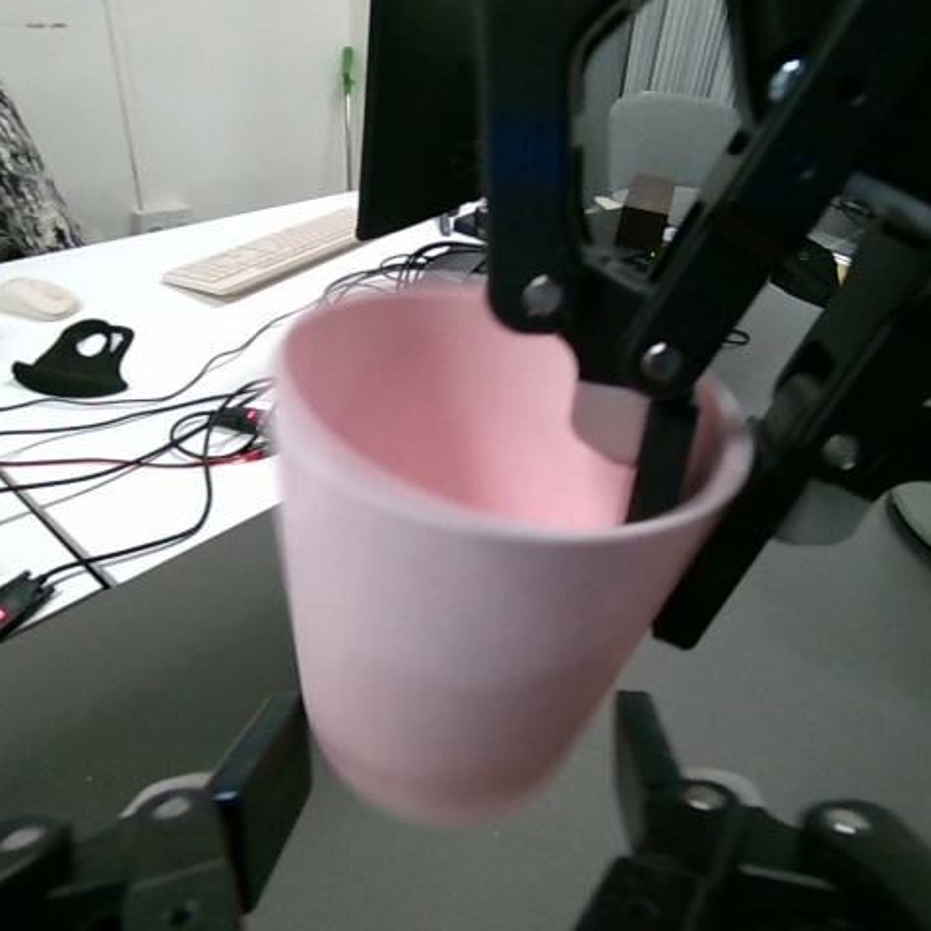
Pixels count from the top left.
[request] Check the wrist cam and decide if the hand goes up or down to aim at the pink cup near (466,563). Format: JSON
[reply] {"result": "up"}
